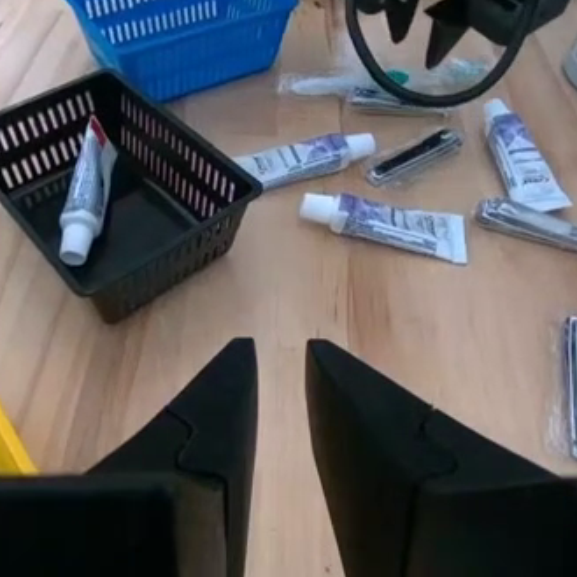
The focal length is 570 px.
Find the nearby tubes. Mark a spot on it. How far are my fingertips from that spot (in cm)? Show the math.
Where the fingertips would meet: at (283, 369), depth: about 11.0 cm
Nearby tubes: at (383, 225), depth: about 34.0 cm
Ahead = object depth - fingertip depth = 34.0 - 11.0 = 23.0 cm
Right of the fingertips: about 8.1 cm
Down from the fingertips: about -4.6 cm
Distance = sqrt(ahead^2 + right^2 + down^2) = sqrt(23.0^2 + 8.1^2 + (-4.6)^2) = 24.8 cm
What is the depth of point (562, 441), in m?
0.268
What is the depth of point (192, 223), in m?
0.353
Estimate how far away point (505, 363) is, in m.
0.294
